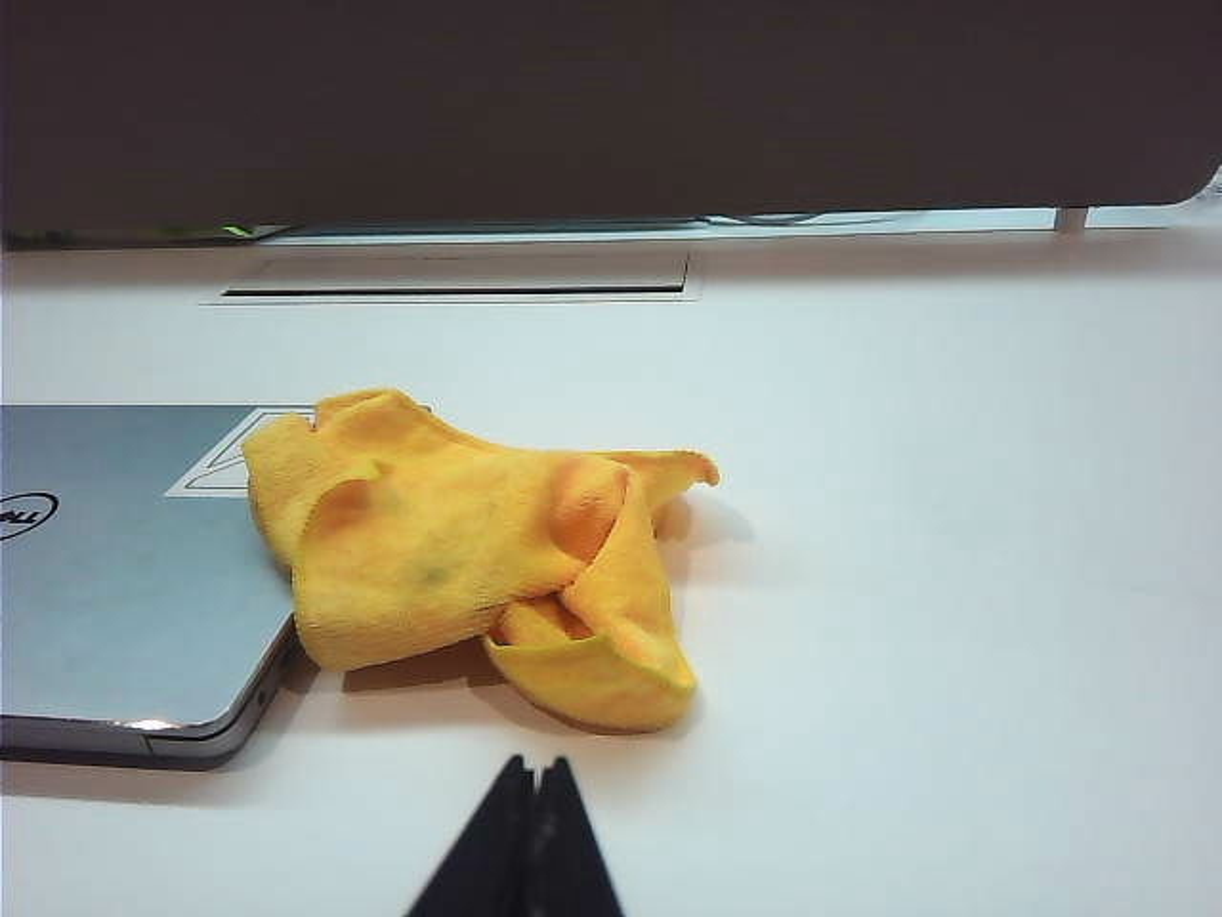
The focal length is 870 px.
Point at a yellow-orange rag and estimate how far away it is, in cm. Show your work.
Position in the image: (426, 535)
Edges: (252, 508), (669, 594)
Apparent size = √((669 − 252)² + (594 − 508)²) = 426 px
Physical size ≈ 16.6 cm
Depth = focal length × physical size / apparent size = 870 × 16.6 / 426 = 33.9 cm
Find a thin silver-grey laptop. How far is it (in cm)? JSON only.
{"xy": [146, 635], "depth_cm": 31.4}
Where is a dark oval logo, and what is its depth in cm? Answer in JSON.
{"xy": [23, 511], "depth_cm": 39.4}
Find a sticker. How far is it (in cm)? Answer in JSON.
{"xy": [218, 476], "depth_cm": 41.0}
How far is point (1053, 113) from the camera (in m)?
0.68
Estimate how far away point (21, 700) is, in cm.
28.8
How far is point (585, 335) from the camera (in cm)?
58.9
